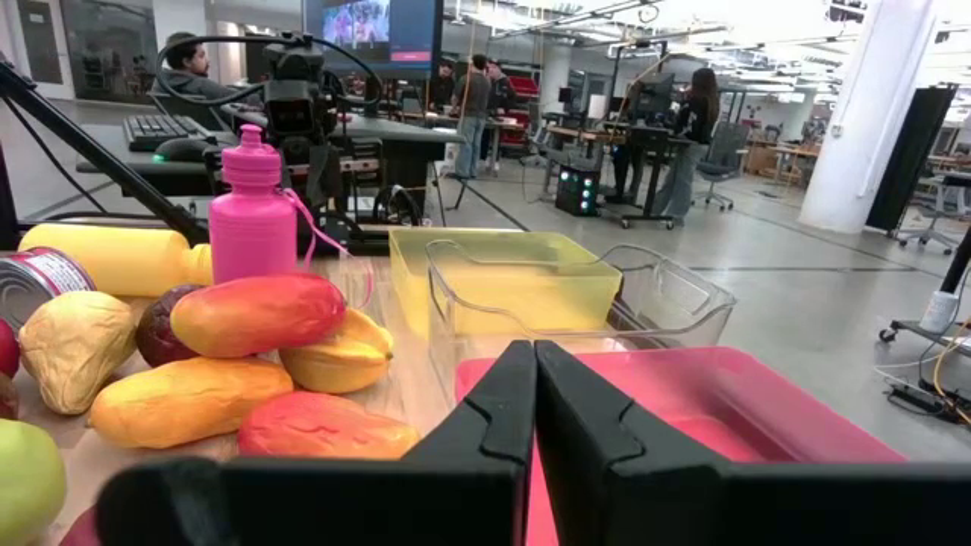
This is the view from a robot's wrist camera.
1. Which answer, left or right, is the true side of the gripper where the yellow ridged fruit at pixel 336,366 sits in the camera view?
Left
2. If a tag for the gripper must sit beside it facing away from the pink bottle at pixel 251,213, should it go on the gripper's right or left side?
Right
3. When packing items in order from the camera's right side to its left side, would the gripper be packed before the pink bottle at pixel 251,213?
Yes
